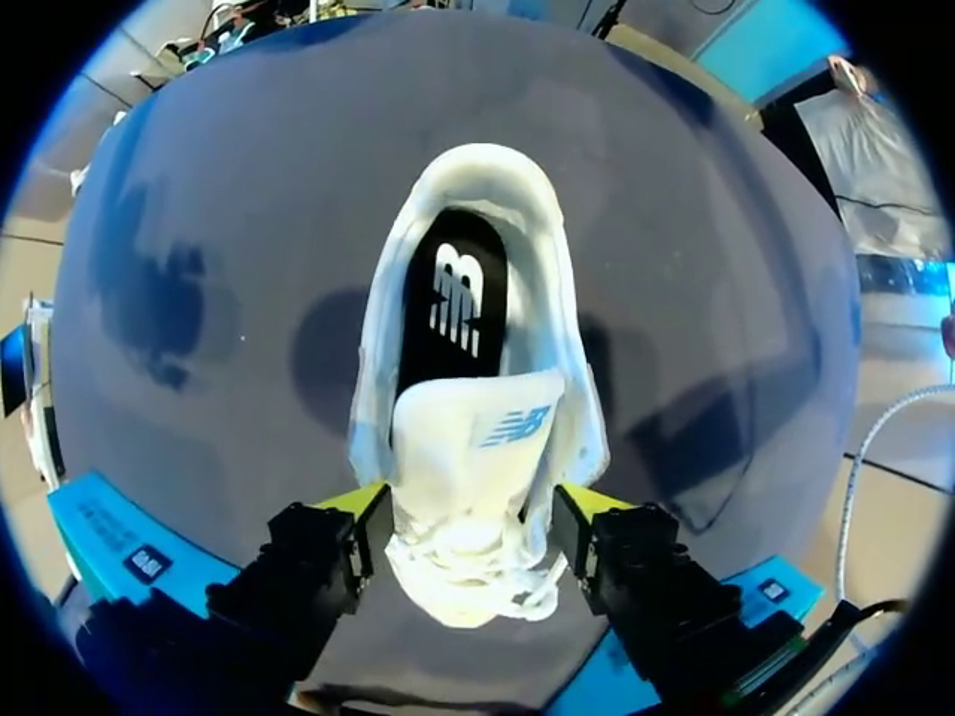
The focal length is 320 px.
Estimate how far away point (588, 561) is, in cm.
7.2
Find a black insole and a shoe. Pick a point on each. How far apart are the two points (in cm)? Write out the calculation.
Black insole: pixel (455, 282), depth ≈ 15.9 cm
Shoe: pixel (475, 403), depth ≈ 10.2 cm
Offset in the image plane ≈ 5.6 cm
Depth offset = 15.9 - 10.2 = 5.7 cm
Total distance = √(offset in the image plane² + depth offset²) = √(5.6² + 5.7²) = 8.0 cm
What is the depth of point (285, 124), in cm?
18.1
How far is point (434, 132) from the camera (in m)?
0.194
